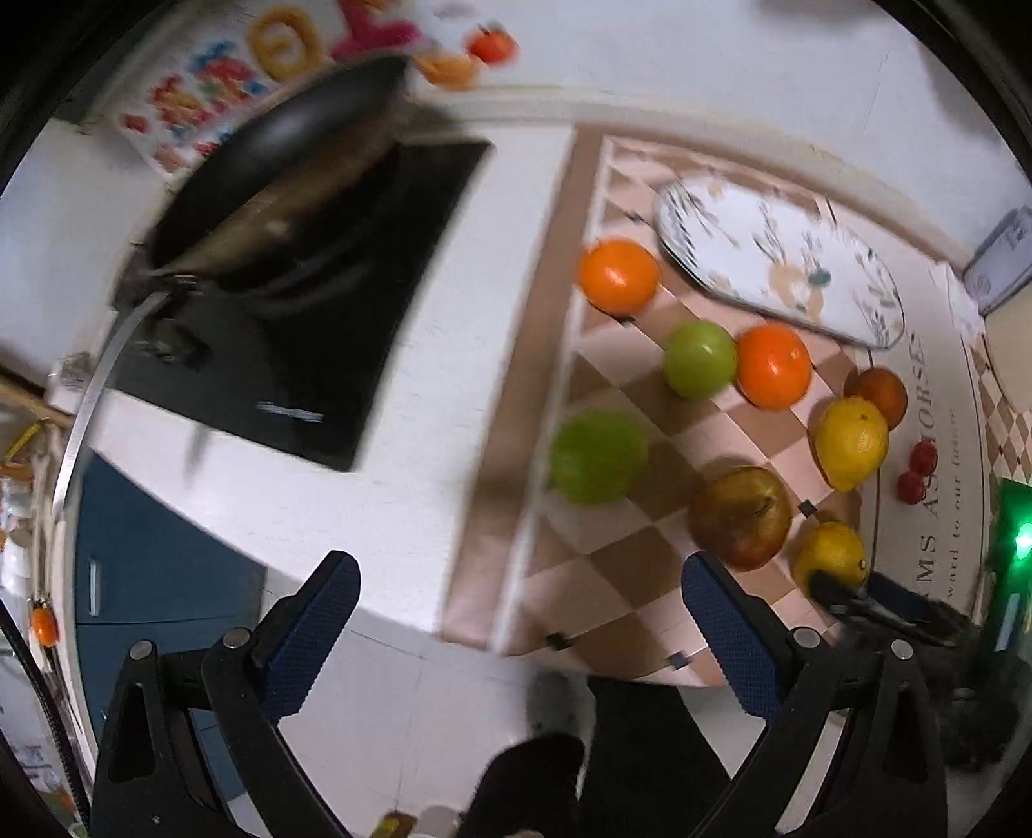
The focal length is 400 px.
**Question:** Depth reading at the brown fruit near (x=740, y=519)?
**Answer:** approx. 195 millimetres

**Question:** Checking: how far is the green fruit near (x=600, y=449) from my camera right now?
**Answer:** approx. 219 millimetres

**Question:** Before I do anything, I need to know how wide the green fruit near (x=600, y=449) is.
**Answer:** approx. 57 millimetres

**Question:** What's the distance from my viewpoint to the orange near (x=775, y=368)?
**Answer:** approx. 221 millimetres

